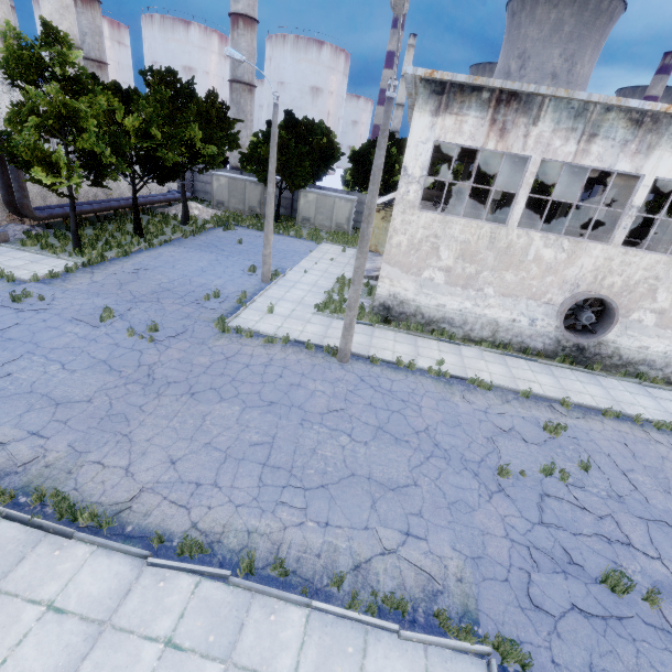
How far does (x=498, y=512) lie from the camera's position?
840 cm

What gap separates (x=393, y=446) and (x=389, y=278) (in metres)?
8.68

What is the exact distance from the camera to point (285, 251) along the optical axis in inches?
1031

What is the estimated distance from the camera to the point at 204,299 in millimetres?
16503

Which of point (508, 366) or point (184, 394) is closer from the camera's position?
point (184, 394)

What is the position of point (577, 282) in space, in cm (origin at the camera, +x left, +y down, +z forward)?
(-1028, -227, 1479)

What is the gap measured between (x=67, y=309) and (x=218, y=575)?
12622 millimetres

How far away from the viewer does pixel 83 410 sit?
30.9 ft

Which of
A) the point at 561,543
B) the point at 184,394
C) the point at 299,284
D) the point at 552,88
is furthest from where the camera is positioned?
the point at 299,284

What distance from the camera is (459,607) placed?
6.45m

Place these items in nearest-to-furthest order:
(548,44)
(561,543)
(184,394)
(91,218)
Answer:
(561,543) → (184,394) → (91,218) → (548,44)

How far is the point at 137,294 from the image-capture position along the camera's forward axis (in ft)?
52.8

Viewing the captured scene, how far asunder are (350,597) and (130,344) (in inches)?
418

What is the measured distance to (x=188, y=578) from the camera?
6.26 metres

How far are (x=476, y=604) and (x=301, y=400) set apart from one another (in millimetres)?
6571

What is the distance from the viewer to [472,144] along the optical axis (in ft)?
44.1

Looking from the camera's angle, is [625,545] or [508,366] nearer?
[625,545]

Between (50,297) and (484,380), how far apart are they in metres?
17.6

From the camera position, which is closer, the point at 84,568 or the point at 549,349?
the point at 84,568

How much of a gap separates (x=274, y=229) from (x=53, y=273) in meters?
18.0

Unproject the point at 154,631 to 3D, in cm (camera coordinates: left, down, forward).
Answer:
(282, 460, 555)

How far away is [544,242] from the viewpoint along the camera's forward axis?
1439 cm

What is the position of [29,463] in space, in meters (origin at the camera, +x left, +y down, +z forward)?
(6.71, 2.78, 7.84)
